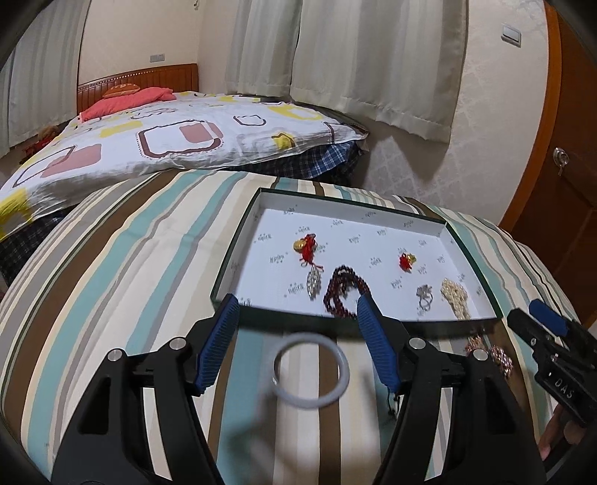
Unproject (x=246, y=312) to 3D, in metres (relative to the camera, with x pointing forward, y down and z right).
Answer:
(0.180, 0.059, -0.044)

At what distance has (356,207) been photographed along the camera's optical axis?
350 millimetres

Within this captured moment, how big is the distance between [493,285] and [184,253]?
0.48 meters

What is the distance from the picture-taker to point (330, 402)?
0.15 metres

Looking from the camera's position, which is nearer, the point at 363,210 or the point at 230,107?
the point at 363,210

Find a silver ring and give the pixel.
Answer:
(424, 296)

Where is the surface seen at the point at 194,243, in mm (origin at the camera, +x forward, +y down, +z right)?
(272, 4, -132)

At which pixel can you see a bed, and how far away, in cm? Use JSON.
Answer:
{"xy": [168, 137], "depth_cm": 54.5}

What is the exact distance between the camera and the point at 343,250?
30.3 centimetres

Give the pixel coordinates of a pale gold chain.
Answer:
(456, 297)

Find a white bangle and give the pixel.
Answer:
(310, 371)

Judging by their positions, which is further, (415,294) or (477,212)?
(477,212)

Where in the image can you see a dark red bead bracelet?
[344, 289]

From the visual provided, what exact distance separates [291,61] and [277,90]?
20.1 cm

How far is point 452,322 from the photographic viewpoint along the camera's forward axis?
183mm

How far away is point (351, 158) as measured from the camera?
1038 millimetres

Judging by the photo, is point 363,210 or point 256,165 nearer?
point 363,210

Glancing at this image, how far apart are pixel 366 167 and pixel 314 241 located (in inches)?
35.49

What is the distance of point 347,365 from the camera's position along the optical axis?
0.571ft

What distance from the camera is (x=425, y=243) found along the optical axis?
13.61 inches

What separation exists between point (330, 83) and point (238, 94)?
83.6cm

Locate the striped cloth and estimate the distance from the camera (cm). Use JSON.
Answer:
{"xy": [130, 261], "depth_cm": 22.8}

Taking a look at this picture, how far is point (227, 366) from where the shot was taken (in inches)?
6.46
